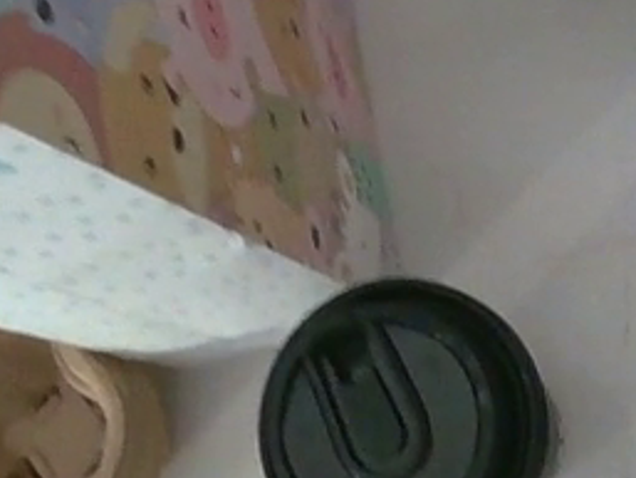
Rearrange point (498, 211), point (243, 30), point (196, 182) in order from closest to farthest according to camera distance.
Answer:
1. point (196, 182)
2. point (243, 30)
3. point (498, 211)

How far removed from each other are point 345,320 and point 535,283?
132 mm

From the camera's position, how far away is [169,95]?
10.28 inches

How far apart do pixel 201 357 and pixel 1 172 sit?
8.84 inches

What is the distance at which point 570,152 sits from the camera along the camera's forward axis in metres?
0.396

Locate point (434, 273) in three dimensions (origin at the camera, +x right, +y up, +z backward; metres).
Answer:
(0.049, -0.015, -0.408)

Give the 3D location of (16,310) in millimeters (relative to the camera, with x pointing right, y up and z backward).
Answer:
(-95, -23, -303)

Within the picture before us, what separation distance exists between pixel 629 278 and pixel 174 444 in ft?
0.697

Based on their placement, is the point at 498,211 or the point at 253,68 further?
the point at 498,211

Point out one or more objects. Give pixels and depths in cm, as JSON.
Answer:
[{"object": "coffee", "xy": [407, 427], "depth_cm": 27.0}]

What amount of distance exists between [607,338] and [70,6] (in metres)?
0.240

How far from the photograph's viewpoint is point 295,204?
1.067 feet

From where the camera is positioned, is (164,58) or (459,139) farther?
(459,139)

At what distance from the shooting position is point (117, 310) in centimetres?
31.6

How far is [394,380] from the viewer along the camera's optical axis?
0.900 ft

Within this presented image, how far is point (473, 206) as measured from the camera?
40.8cm

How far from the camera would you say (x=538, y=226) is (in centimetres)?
39.5

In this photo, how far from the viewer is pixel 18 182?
0.717 feet
